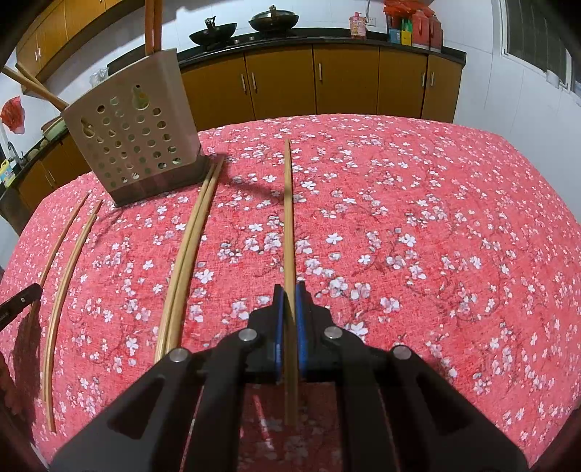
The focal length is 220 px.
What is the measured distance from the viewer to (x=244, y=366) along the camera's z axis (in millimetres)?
64

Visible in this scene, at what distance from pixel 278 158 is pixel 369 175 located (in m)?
0.097

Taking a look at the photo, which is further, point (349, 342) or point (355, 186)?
point (355, 186)

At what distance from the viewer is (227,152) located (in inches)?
9.95

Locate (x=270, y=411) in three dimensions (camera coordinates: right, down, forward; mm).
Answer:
(-10, 89, 87)

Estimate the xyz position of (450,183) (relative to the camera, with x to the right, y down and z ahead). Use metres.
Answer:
(0.172, -0.058, 0.189)

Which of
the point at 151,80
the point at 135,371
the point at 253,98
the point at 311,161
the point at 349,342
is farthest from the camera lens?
the point at 253,98

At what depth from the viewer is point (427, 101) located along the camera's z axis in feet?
3.772

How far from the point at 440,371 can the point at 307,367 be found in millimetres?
87

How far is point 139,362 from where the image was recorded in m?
0.103

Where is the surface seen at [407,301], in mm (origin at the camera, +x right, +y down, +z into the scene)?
(71, 40, 118)

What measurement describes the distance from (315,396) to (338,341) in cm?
4.7

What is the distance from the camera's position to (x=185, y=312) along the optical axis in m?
0.126

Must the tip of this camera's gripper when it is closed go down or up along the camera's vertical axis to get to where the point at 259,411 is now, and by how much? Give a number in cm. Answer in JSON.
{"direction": "down", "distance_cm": 5.3}

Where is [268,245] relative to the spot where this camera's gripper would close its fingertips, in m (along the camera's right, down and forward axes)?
(-0.016, -0.030, 0.027)

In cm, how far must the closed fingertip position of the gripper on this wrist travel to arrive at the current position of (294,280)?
1.2

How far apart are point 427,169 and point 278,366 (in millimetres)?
242

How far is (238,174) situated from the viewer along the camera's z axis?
0.715 ft

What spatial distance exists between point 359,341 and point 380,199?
0.137 metres

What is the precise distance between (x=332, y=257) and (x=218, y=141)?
0.233m

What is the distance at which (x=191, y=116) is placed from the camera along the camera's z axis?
0.198 meters

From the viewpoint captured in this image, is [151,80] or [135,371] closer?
[135,371]

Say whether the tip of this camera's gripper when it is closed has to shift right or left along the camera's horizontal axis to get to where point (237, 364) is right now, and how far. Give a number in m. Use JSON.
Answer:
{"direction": "left", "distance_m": 0.018}

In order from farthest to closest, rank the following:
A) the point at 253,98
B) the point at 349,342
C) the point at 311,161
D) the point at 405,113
the point at 405,113 → the point at 253,98 → the point at 311,161 → the point at 349,342

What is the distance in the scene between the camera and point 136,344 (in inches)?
4.36

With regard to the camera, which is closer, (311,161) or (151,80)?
(151,80)

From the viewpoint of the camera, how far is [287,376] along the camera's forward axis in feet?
0.326
